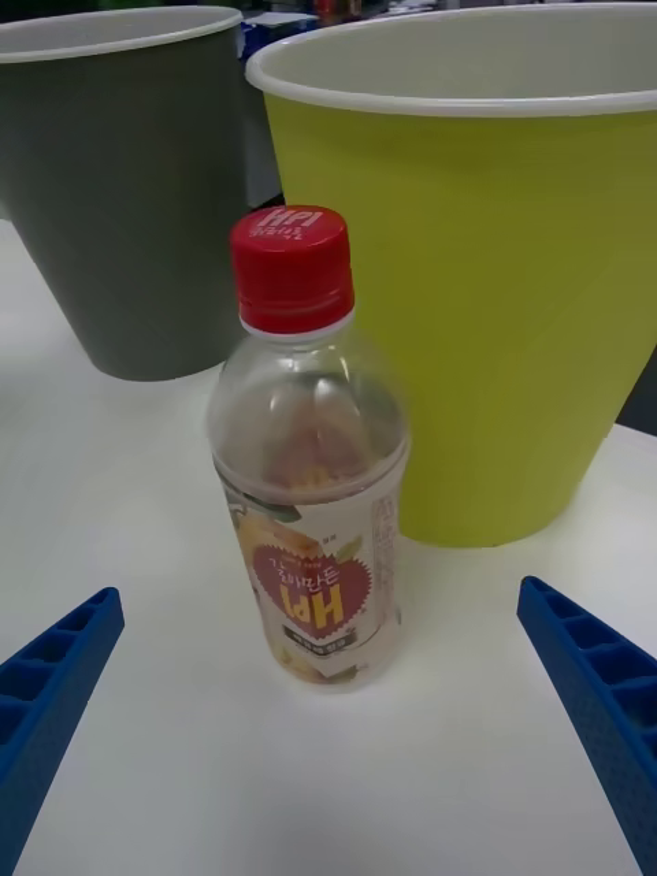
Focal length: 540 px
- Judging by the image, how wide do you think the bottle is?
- 0.060 metres.
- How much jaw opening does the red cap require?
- 0.029 metres.
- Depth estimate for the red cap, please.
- 0.130 metres.
